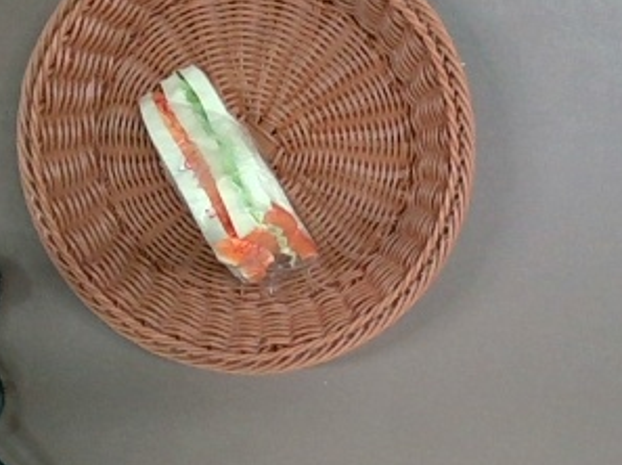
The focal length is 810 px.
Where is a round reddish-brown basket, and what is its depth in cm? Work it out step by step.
Position in the image: (325, 49)
Opposite edges: (19, 141), (472, 141)
Apparent size = 472 − 19 = 453 px
Real size ≈ 29.0 cm
Distance = focal length × real size / apparent size = 810 × 29.0 / 453 = 51.9 cm
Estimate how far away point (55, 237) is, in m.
0.532
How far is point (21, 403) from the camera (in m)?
0.608
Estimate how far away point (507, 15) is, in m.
0.550
